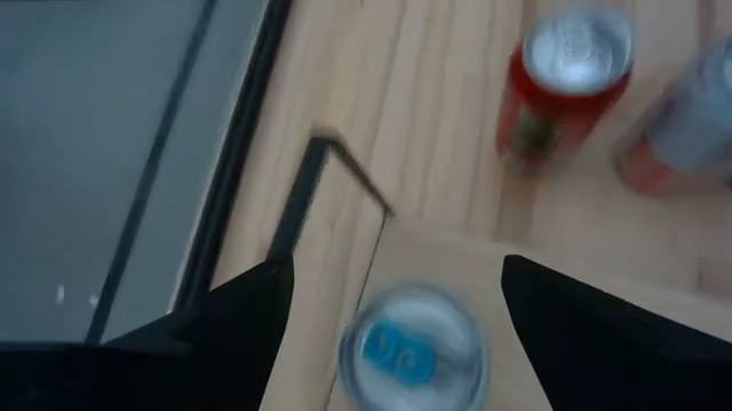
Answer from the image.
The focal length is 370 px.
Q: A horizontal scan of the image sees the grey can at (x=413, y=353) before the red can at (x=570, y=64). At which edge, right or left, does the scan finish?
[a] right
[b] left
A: a
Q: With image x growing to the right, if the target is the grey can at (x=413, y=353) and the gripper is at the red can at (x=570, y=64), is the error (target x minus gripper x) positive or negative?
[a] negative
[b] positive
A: a
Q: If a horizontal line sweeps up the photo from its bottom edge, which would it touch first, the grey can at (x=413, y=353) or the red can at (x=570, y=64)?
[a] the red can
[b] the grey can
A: b
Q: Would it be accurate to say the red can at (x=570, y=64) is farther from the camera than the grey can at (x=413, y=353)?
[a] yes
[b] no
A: a
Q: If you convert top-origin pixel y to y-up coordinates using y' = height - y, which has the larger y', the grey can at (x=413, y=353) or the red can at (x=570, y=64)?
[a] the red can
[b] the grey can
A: a
